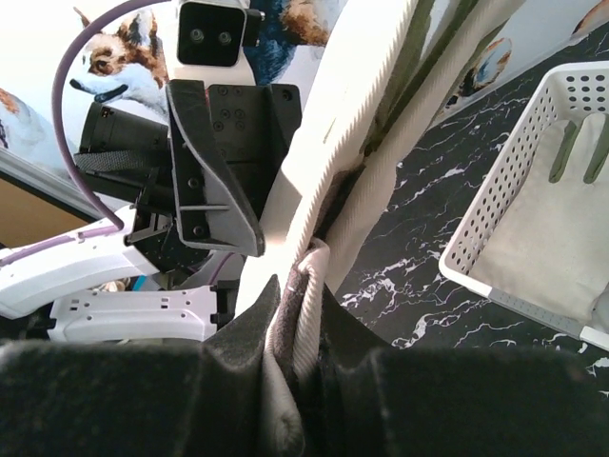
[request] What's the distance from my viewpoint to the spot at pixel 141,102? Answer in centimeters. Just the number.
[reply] 60
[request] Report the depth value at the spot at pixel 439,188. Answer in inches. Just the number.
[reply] 22
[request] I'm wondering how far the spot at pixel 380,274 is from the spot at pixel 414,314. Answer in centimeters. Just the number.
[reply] 8
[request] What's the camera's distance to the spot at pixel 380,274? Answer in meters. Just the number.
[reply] 0.56
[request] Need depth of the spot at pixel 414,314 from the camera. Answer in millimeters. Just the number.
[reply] 493
